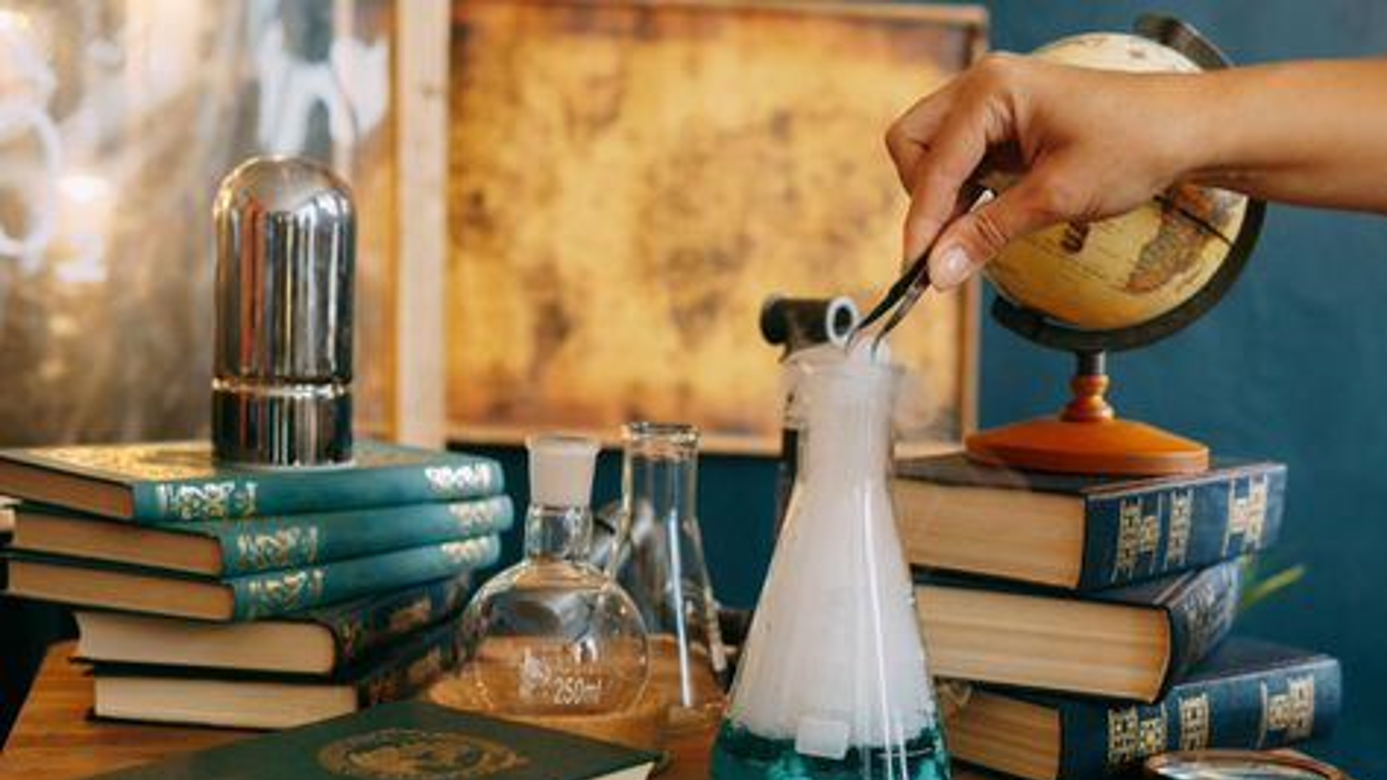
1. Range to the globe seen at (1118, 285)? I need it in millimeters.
1196 millimeters
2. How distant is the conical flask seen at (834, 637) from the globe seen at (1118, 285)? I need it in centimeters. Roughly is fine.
26 centimeters
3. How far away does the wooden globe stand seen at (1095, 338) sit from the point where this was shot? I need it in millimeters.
1239 millimeters
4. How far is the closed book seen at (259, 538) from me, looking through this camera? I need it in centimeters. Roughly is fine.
115 centimeters
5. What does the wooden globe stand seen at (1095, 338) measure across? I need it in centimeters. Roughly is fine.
13 centimeters
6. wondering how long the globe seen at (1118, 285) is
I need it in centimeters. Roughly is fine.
21 centimeters
